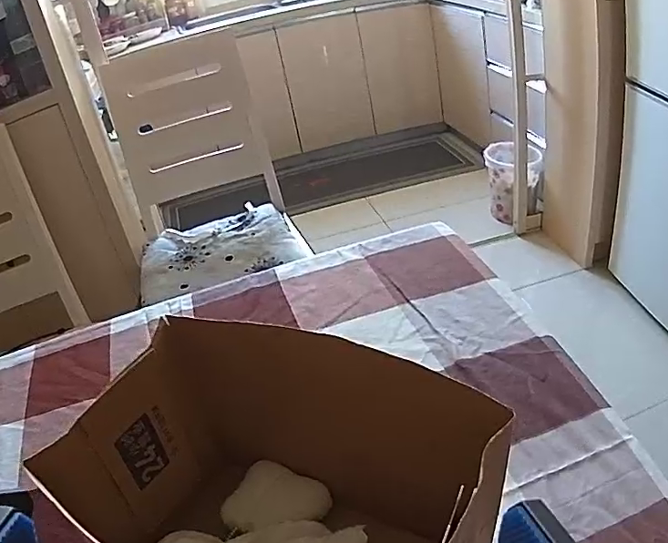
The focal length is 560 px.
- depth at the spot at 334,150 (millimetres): 2695
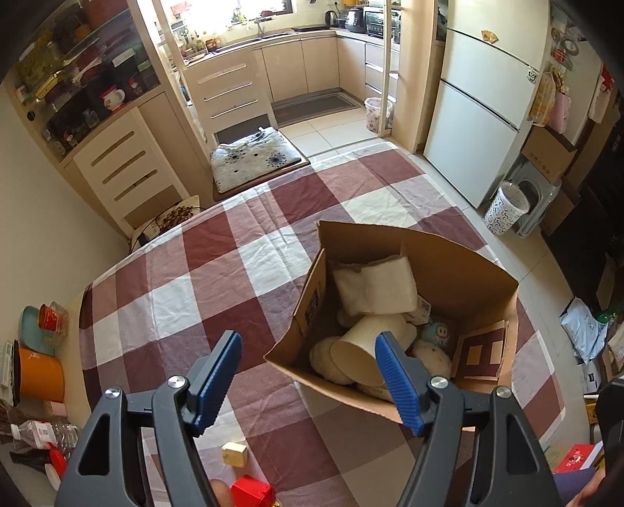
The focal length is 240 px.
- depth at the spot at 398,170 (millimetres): 469
